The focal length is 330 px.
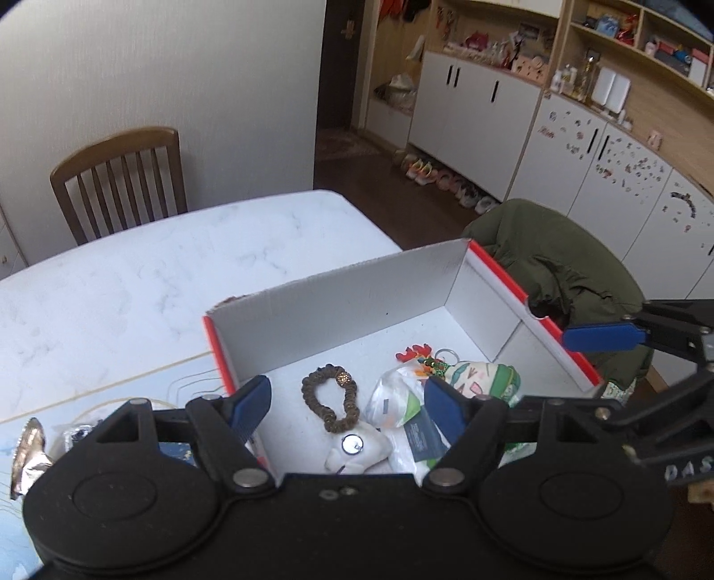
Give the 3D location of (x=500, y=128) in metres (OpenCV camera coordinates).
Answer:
(0.888, -1.045, 1.638)

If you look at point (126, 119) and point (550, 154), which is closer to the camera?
point (126, 119)

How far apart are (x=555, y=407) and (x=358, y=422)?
8.26 inches

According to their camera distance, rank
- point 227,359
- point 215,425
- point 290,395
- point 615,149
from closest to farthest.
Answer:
point 215,425, point 227,359, point 290,395, point 615,149

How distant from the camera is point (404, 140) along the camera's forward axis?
2.414 metres

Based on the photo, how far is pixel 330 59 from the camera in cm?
226.5

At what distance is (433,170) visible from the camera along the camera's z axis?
2.208m

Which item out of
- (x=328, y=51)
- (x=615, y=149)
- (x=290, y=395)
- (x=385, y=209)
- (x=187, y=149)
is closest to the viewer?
(x=290, y=395)

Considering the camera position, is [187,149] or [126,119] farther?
[187,149]

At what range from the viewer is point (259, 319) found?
26.9 cm

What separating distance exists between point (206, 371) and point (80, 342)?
0.190 meters

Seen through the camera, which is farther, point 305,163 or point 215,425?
point 305,163

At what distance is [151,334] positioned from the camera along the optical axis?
33.8 centimetres

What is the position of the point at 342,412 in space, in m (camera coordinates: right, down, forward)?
(-0.008, 0.102, 0.305)

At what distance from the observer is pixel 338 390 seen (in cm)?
32.1

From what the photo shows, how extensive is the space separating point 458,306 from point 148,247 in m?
0.450

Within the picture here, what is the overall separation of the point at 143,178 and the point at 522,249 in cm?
110.1

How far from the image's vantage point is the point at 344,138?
8.865 feet

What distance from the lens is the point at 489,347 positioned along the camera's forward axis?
0.356m

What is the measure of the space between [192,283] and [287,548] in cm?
41.0

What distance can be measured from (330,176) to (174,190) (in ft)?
4.667

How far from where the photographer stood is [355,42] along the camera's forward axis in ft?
7.326

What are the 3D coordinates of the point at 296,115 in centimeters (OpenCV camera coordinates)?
(-20.6, -71.3, 110.1)
